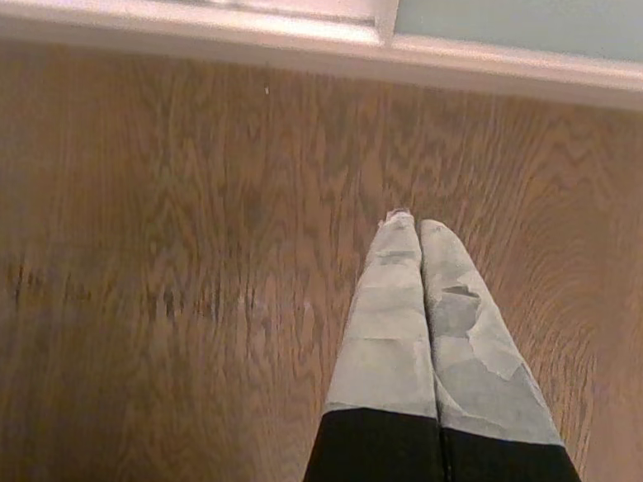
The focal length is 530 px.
Check whether the distance from the camera to the point at column 583, row 54 is below 1000 millimetres. Write 1 for yes and 0 for no.
Answer: 1
What is the depth value of the point at column 233, row 450? Say it as you would aloud.
Answer: Five hundred ninety-seven millimetres.
Find the distance between the point at column 144, row 177 and the camera. Say it as you would aloud.
Answer: Six hundred twenty millimetres.
depth of the point at column 163, row 56
Say it as you would aloud.
Answer: Six hundred twenty-eight millimetres.
